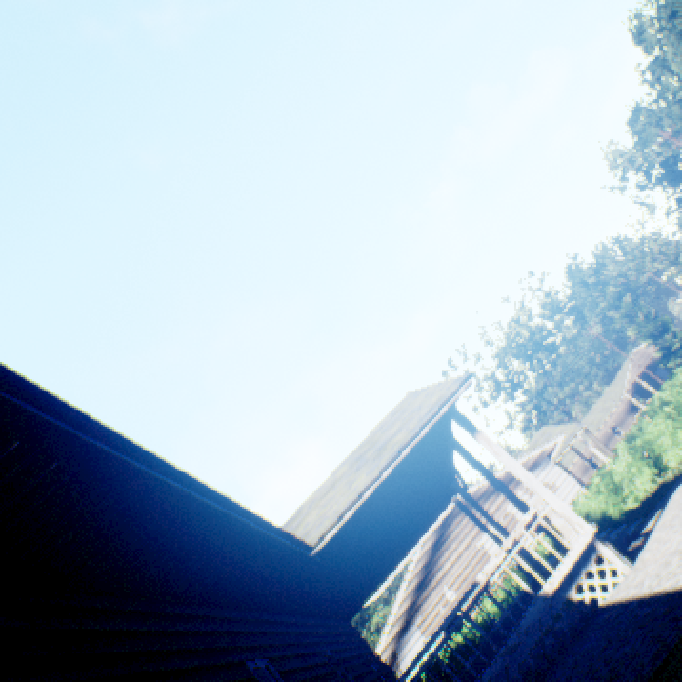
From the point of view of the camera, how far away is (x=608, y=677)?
6798mm

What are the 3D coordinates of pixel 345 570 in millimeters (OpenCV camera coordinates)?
(279, 5151, 15492)

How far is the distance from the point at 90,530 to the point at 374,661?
1510 cm

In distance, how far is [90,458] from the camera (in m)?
4.89

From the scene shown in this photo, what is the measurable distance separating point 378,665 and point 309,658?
7332 mm

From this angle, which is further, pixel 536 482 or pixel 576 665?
pixel 536 482

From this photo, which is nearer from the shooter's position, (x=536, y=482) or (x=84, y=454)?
(x=84, y=454)

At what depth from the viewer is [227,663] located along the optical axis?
840 centimetres

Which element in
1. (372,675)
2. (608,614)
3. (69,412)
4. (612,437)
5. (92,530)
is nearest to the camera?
(69,412)

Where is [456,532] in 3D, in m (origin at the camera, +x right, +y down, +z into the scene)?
(5.11, 7.81, 27.16)

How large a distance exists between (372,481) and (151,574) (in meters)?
5.20

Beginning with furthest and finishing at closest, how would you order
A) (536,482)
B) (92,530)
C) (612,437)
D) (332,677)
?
(612,437), (332,677), (536,482), (92,530)

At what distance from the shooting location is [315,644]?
45.0 ft

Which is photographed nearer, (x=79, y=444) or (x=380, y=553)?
(x=79, y=444)

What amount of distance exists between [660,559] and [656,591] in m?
1.65

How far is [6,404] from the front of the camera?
3.94 metres

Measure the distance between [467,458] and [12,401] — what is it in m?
12.1

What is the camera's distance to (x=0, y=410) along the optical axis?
3936 millimetres

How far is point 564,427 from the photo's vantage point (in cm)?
3910

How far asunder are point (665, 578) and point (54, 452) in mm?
7271

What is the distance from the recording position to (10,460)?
4513 millimetres

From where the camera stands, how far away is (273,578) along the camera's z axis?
36.7 feet

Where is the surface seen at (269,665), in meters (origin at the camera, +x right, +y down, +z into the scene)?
(-0.88, 4.44, 9.80)
